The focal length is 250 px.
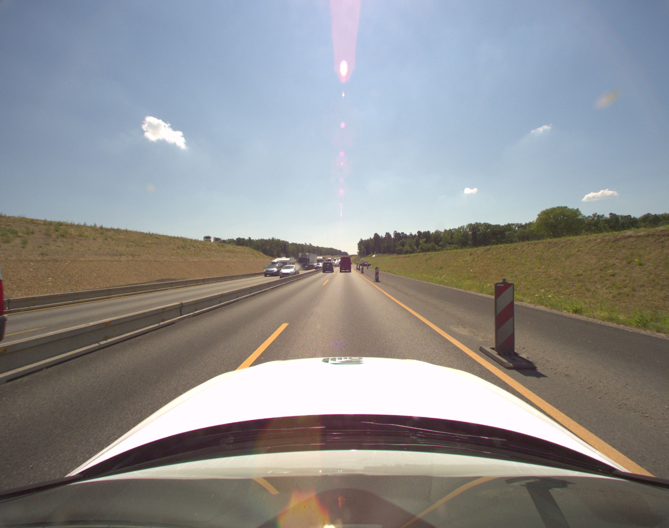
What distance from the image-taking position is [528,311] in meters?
7.81

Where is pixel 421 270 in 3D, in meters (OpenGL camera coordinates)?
(11.16, -1.02, -33.98)

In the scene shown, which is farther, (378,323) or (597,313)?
(597,313)

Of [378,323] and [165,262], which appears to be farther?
[165,262]

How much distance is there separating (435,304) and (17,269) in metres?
10.3

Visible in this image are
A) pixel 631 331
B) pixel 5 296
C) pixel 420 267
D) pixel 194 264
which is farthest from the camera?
pixel 194 264

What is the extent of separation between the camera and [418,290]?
1382 cm

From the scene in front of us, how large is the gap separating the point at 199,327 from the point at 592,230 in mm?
20923

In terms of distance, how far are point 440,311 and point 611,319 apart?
4518mm

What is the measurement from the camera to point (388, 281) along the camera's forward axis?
20768mm

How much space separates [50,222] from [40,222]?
1512 mm

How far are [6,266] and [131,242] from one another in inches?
2800

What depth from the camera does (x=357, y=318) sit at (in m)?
6.89

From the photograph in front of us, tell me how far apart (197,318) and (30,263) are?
3.72m

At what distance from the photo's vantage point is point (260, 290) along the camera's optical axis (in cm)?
1362

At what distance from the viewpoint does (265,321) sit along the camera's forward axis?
680cm

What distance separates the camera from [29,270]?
435 cm

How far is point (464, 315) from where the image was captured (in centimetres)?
713

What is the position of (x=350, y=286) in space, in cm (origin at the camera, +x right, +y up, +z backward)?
(73, -160, -1674)

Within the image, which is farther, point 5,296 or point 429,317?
point 429,317

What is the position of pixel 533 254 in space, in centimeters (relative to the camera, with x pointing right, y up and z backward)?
(1300, 50, -1672)

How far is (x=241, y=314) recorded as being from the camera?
7882mm

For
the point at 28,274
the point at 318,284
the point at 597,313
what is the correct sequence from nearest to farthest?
the point at 28,274, the point at 597,313, the point at 318,284
